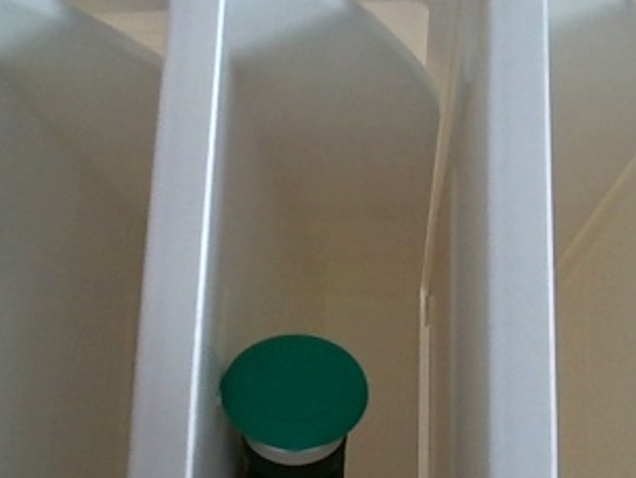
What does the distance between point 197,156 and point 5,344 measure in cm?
9.8

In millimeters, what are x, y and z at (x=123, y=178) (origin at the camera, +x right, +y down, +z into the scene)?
(-74, -22, 304)

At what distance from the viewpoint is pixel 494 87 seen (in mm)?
165

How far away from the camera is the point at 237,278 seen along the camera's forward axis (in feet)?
0.702

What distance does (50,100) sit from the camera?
9.28 inches

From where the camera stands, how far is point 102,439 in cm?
29.8

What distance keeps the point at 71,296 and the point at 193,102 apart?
13.2 centimetres

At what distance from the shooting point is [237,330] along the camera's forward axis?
21.7cm

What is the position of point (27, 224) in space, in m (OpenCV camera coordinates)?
(-0.086, -0.004, 0.234)

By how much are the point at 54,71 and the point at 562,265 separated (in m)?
0.225

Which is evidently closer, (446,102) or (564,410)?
(446,102)

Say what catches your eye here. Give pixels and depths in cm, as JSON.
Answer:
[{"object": "button", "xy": [295, 390], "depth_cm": 20.4}]

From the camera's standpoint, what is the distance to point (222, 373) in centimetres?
20.3

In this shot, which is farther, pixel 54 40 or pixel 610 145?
pixel 610 145

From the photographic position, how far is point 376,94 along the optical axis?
245mm

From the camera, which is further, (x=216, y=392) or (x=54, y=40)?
(x=54, y=40)

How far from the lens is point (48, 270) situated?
0.252 m
